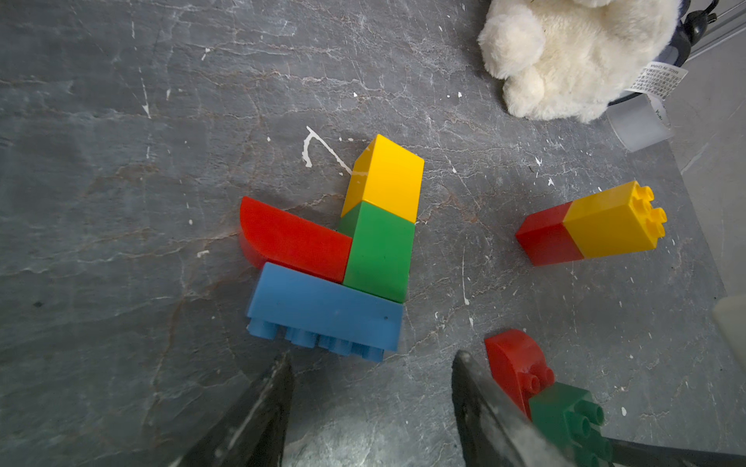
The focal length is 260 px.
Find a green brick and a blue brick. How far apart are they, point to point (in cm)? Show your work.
Green brick: pixel (382, 234), depth ≈ 12.6 cm
Blue brick: pixel (356, 320), depth ≈ 10.9 cm
Difference in the image plane ≈ 3.5 cm
Depth difference = 12.6 - 10.9 = 1.7 cm
Total distance = √(difference in the image plane² + depth difference²) = √(3.5² + 1.7²) = 3.9 cm
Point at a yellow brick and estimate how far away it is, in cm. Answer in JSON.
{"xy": [612, 222], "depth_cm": 16.8}
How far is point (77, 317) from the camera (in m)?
0.094
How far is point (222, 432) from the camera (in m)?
0.061
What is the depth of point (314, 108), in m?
0.164
